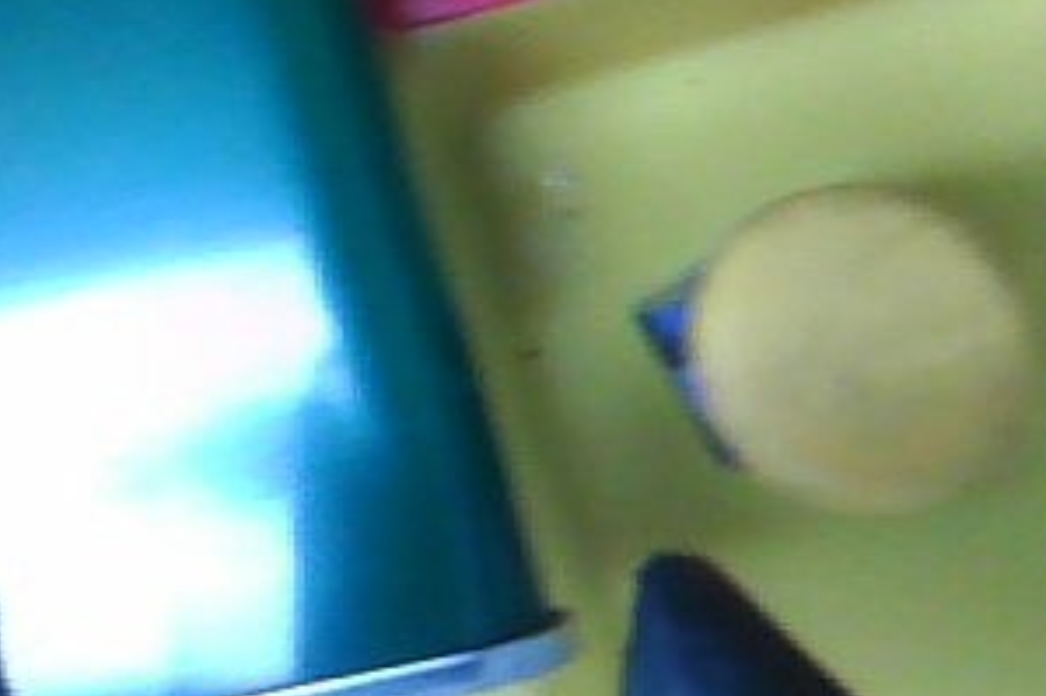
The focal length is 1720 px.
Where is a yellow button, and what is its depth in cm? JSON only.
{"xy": [855, 337], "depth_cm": 20.0}
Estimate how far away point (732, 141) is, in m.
0.28
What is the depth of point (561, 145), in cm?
28.0
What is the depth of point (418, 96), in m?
0.27
